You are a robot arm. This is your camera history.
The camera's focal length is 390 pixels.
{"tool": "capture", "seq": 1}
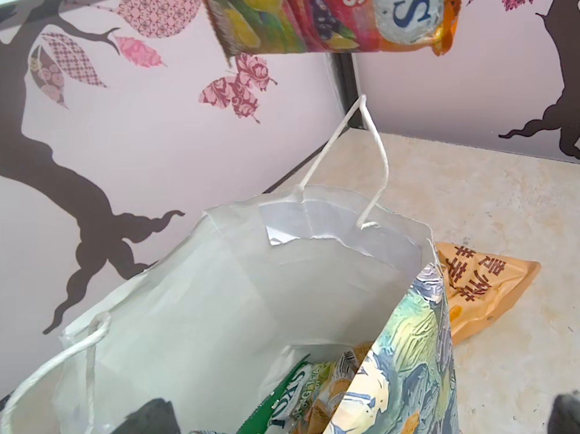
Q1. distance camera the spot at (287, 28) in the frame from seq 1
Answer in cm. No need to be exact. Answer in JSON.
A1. {"answer_cm": 20}

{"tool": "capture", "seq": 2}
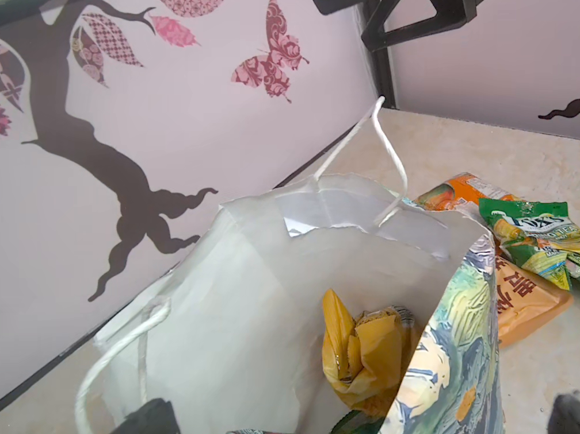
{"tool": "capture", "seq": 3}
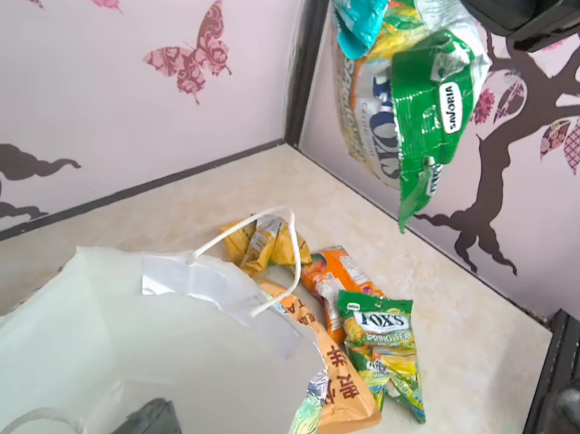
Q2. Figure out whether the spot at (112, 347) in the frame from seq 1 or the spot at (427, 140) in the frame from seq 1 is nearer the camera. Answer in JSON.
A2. {"answer": "spot at (112, 347) in the frame from seq 1"}

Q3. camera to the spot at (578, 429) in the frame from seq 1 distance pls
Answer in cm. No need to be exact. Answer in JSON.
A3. {"answer_cm": 7}

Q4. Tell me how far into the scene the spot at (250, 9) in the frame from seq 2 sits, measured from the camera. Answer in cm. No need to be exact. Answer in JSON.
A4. {"answer_cm": 70}

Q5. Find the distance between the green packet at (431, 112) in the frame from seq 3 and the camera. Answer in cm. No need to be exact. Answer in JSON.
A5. {"answer_cm": 17}

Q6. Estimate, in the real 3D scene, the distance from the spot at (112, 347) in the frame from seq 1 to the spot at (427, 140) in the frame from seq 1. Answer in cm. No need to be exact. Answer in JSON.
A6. {"answer_cm": 79}

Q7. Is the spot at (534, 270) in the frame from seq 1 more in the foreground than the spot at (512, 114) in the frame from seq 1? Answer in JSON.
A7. {"answer": true}

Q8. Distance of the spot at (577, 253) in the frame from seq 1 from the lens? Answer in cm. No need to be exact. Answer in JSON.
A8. {"answer_cm": 46}

